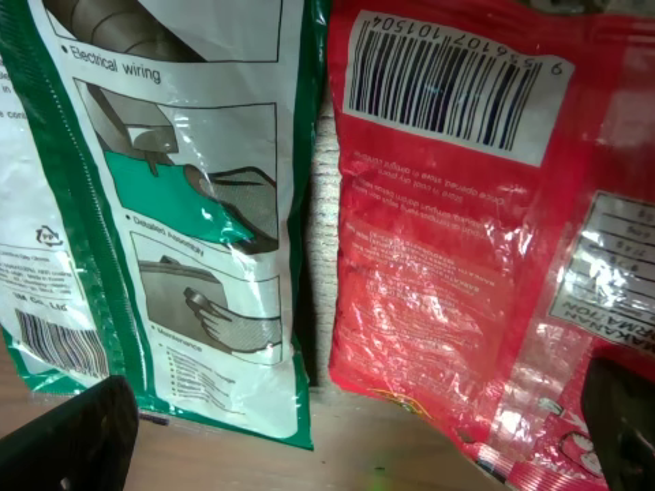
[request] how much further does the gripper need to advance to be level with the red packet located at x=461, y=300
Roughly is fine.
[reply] Something like 0.02 meters.
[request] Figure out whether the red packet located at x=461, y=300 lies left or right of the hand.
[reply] Right, no doubt.
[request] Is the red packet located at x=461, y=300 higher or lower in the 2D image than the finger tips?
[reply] In the 2D image, the red packet located at x=461, y=300 appears higher than the finger tips.
